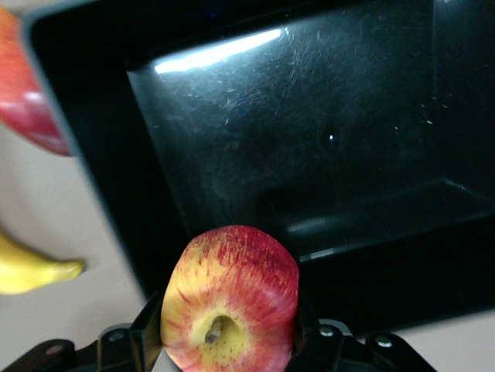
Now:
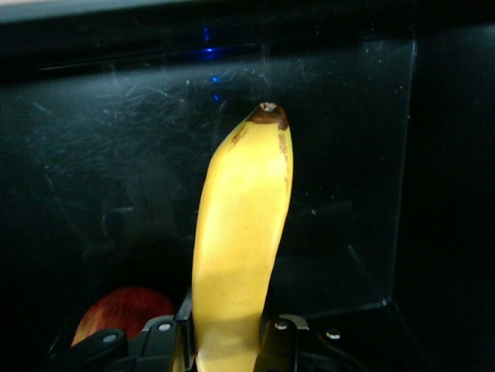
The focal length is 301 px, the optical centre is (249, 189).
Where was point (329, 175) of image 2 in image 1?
[442, 87]
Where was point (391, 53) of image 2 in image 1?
out of view
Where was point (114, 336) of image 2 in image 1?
on the gripper
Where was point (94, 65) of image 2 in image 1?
[259, 18]
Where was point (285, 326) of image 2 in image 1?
on the gripper
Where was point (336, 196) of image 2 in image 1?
[450, 106]
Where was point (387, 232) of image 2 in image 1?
out of view
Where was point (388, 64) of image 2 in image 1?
out of view
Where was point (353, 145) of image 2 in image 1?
[462, 57]
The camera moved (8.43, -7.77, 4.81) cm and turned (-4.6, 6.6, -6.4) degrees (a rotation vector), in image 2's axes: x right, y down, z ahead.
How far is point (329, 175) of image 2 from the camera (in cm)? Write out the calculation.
Same point in image 1: (442, 87)
Lens distortion: small
Corrected for the turn = (442, 87) rotated by (4.6, -6.6, 6.4) degrees = (411, 87)
Shift in y = 87 − 175 = -88 px
Pixels from centre = 87 − 189 = -102 px
Depth = (focal length × move down − pixels from centre × move ahead) ÷ shift = (301 × (-7.77) − (-102) × 4.81) ÷ (-88) = (-2338.77 − (-490.62)) ÷ (-88) = -1848.15 ÷ (-88) = 21.0 cm
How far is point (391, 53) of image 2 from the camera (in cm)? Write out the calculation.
Same point in image 1: out of view, so can't triangulate
Depth ≈ 17.8 cm
